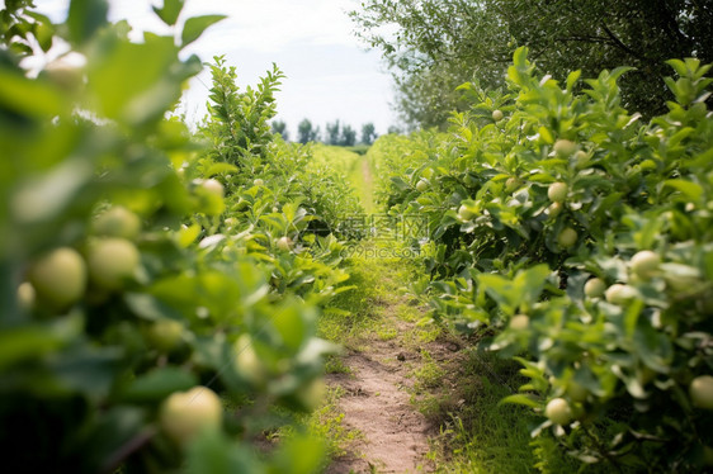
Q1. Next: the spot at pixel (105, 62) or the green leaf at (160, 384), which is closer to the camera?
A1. The spot at pixel (105, 62)

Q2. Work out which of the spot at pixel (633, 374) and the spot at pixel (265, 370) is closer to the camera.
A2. The spot at pixel (265, 370)

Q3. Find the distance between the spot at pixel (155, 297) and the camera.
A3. 0.651m

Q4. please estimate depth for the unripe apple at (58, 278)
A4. 0.570m

